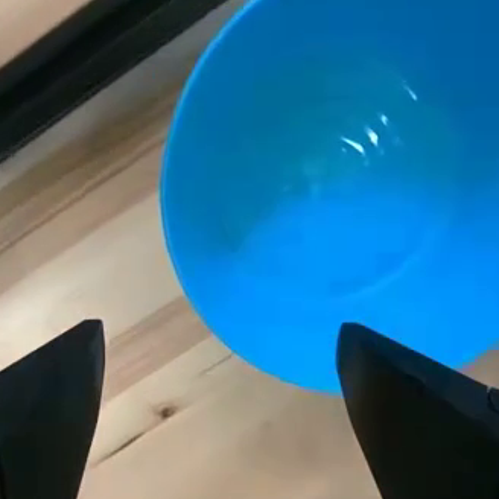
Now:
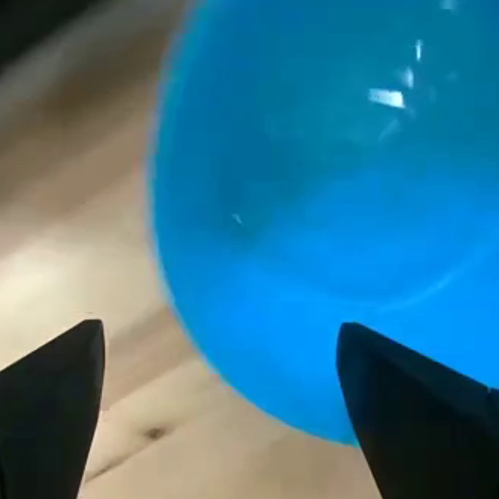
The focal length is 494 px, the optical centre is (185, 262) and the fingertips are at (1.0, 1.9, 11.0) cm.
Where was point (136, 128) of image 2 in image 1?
[149, 162]
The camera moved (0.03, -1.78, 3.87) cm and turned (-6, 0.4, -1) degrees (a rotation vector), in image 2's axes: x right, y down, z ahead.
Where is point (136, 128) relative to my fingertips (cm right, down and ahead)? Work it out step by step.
Same point in image 1: (149, 162)
Lens distortion: small
Without the rotation = (149, 162) rotated by (6, -0.4, 1) degrees = (147, 106)
Disparity in y = 106 − 128 = -22 px
Pixels from centre = 106 − 262 = -156 px
Depth = (focal length × move down − pixels from centre × move ahead) / disparity = (494 × (-1.78) − (-156) × 3.87) / (-22) = (-879.32 − (-603.72)) / (-22) = -275.6 / (-22) = 12.5 cm
Right of the camera = (x − centre x) × depth / focal length = (136 − 185) × 12.5 / 494 = -1.2 cm
Down from the camera = (y − centre y) × depth / focal length = (128 − 262) × 12.5 / 494 = -3.4 cm
Offset = (right, down, depth) − fingertips = (-1.2, -3.4, 12.5) − (1.0, 1.9, 11.0) = (-2.2, -5.3, 1.5) cm
If I closed now, would that point be between the fingertips? no
